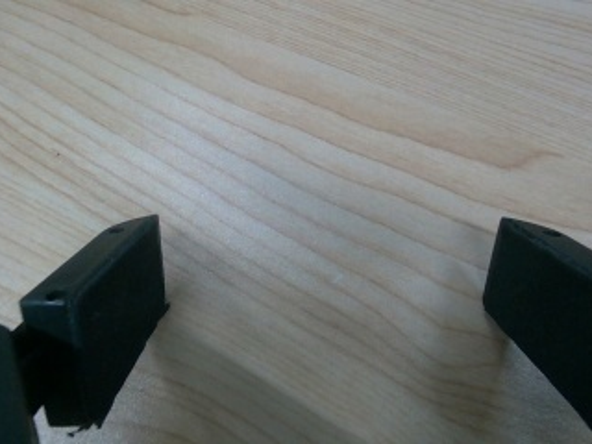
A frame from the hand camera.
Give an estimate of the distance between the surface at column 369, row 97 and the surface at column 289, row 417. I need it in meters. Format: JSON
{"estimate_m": 0.098}
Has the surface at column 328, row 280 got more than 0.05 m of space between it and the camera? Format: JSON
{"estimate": true}
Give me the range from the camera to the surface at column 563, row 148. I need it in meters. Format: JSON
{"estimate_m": 0.124}
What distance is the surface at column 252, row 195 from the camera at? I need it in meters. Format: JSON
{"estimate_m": 0.115}
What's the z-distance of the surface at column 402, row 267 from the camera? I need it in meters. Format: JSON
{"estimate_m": 0.105}
